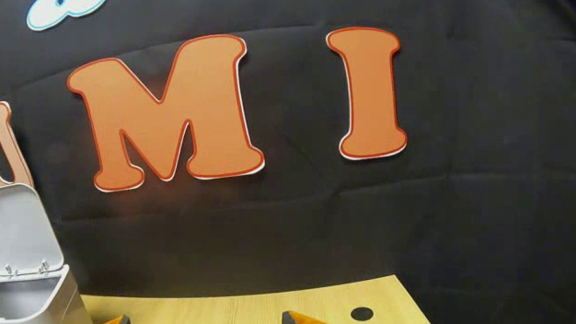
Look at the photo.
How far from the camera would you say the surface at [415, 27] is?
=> I'd say 50.9cm.
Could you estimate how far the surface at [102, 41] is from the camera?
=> It's about 45.3cm away.
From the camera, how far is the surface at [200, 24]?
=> It's about 47.4cm away.
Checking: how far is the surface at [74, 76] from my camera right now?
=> About 45.7cm.
